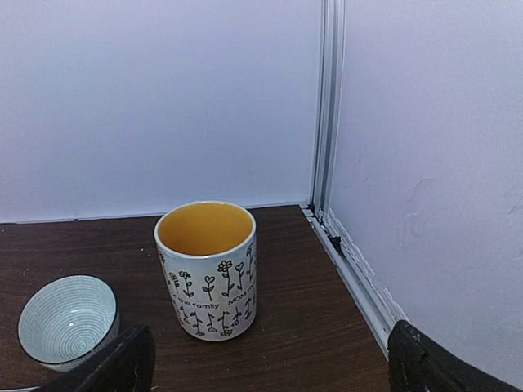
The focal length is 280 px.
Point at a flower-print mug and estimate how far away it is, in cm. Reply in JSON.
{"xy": [206, 238], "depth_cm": 27.5}
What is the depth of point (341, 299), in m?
0.31
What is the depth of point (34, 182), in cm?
41.5
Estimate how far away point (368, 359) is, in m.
0.23
